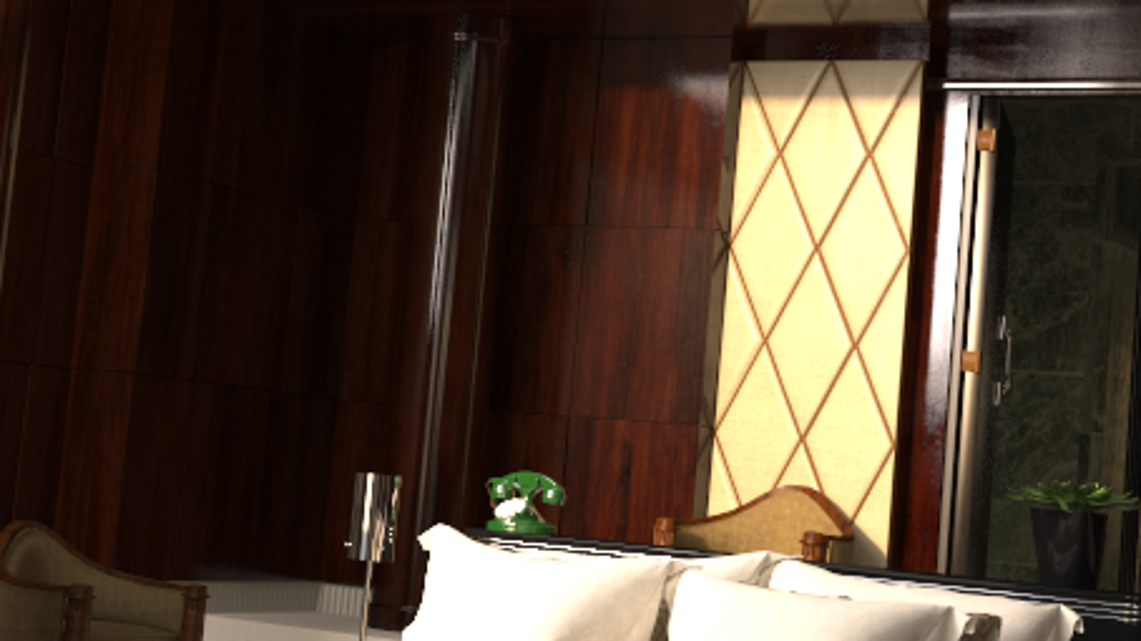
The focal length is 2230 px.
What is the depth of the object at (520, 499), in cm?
481.2
